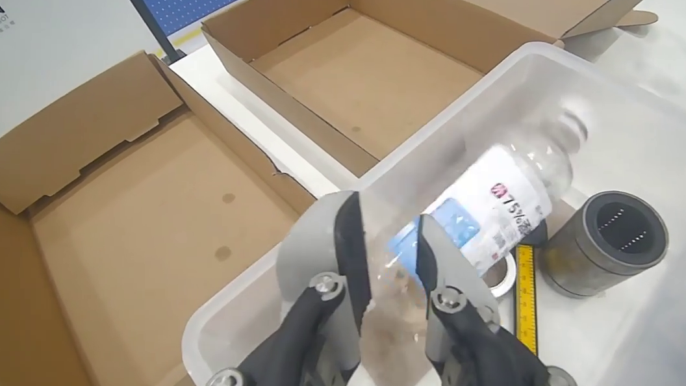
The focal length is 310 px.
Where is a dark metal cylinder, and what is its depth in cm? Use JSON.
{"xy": [605, 251], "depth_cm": 17.1}
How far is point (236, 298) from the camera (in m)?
0.147
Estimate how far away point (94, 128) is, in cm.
30.5
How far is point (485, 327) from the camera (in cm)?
8.5
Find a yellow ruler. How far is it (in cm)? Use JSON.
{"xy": [526, 295], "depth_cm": 22.7}
